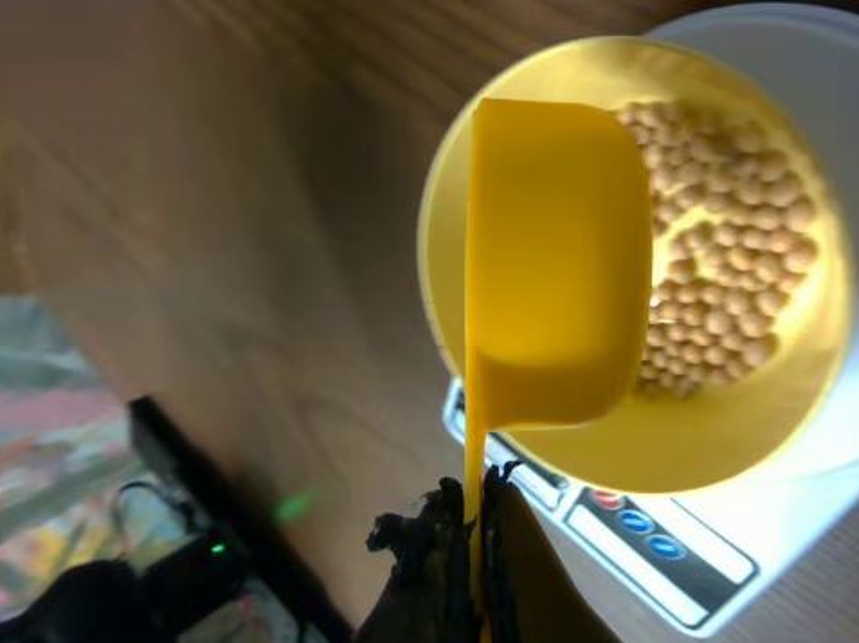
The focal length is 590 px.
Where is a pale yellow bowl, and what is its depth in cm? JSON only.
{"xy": [665, 447], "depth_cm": 16.7}
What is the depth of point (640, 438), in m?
0.17
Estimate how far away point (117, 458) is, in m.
1.09
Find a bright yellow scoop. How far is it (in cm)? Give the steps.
Position in the image: (557, 298)
Edges: (465, 308), (647, 308)
Size in the image = 647 - 465 = 182 px
Actual size: about 3.3 cm
Depth = focal length * actual size / size in the image = 590 * 3.3 / 182 = 10.7 cm
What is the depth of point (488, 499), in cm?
8.3
